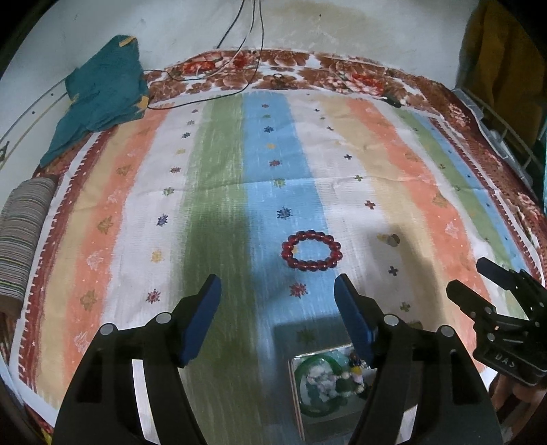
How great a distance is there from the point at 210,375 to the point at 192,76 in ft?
2.859

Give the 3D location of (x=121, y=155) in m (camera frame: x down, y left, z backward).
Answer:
(-0.166, 0.366, -0.373)

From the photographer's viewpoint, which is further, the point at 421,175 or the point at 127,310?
the point at 421,175

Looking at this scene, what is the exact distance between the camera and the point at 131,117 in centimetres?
46.6

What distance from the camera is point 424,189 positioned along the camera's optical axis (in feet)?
1.165

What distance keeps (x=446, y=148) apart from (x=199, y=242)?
2.486ft

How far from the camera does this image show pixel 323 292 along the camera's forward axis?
0.247m

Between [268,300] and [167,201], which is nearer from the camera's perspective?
[268,300]

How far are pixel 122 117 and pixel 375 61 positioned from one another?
107.9cm

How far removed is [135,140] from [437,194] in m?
0.715

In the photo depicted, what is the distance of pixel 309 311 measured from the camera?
0.763 ft

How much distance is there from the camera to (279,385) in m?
0.178

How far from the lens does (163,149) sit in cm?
38.1

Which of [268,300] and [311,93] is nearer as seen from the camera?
[268,300]

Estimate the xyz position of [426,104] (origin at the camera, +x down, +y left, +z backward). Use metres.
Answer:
(-0.537, -0.662, -0.640)

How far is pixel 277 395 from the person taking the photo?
170mm

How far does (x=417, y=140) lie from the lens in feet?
1.562

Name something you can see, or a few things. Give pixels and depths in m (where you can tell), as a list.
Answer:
- striped woven cloth (218, 192): 0.323 m
- teal cloth (102, 99)
